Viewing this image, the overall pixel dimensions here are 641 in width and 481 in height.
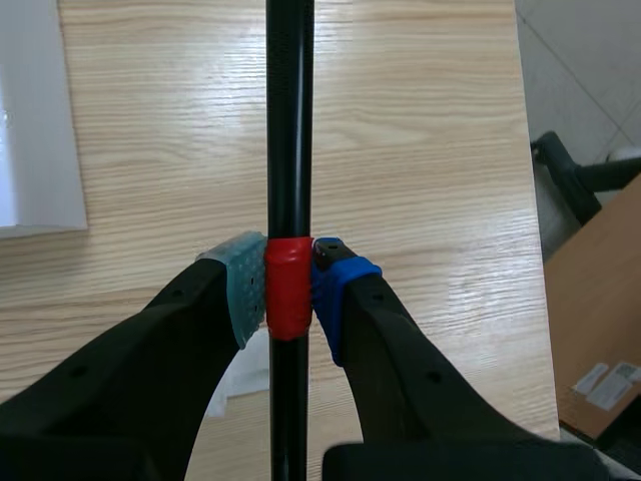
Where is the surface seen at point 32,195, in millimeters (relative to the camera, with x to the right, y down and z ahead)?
(-133, -19, 175)

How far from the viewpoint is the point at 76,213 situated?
0.222 metres

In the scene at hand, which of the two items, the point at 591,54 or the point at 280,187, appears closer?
the point at 280,187

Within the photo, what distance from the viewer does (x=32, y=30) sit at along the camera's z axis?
0.197 metres

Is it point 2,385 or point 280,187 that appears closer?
point 280,187

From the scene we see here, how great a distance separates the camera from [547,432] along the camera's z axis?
0.311m

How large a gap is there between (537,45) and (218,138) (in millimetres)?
1286

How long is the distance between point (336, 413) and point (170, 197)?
183 millimetres

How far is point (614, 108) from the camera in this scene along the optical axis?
4.112ft

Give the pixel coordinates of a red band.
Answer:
[288, 291]

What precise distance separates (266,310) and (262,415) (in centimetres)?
18.2

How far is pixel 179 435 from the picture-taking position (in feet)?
0.263

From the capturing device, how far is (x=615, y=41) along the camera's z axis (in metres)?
1.252

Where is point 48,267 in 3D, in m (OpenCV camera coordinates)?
(-0.168, 0.017, 0.233)

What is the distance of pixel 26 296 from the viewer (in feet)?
0.757

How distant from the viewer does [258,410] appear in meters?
0.262

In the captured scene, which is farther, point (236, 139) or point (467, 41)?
point (467, 41)
